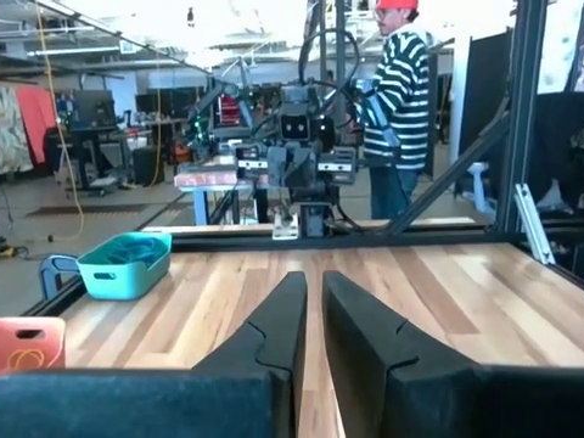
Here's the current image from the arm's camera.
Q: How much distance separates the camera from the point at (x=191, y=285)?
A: 61.1 cm.
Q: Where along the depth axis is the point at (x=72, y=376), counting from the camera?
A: 3.4 cm.
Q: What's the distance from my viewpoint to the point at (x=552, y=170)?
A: 234.0 cm.
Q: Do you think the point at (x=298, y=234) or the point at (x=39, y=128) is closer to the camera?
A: The point at (x=298, y=234).
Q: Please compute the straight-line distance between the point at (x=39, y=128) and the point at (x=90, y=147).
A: 61.7 cm.
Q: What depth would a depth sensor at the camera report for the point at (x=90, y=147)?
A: 495.2 cm.
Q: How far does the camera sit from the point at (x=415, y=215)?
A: 73.3 cm.
